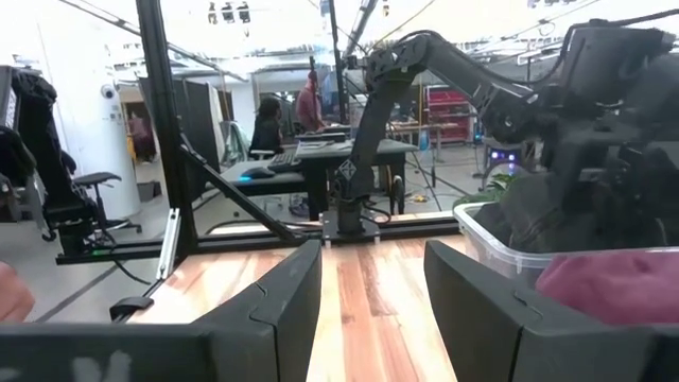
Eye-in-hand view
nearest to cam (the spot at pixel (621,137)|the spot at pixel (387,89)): spot at pixel (621,137)
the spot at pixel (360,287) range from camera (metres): 0.562
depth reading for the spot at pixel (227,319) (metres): 0.059
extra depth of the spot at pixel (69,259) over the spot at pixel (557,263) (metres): 0.445
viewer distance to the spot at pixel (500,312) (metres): 0.064
